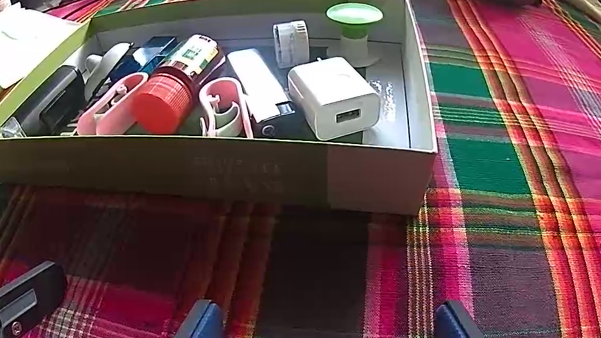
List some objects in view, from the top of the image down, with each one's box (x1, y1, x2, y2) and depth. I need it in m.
1. green suction cup: [326, 2, 383, 68], 0.194 m
2. red-capped bottle: [132, 35, 225, 135], 0.160 m
3. white rectangular device: [288, 57, 381, 141], 0.160 m
4. pink plastic clip: [76, 73, 148, 136], 0.169 m
5. pink plastic clip: [199, 77, 253, 139], 0.178 m

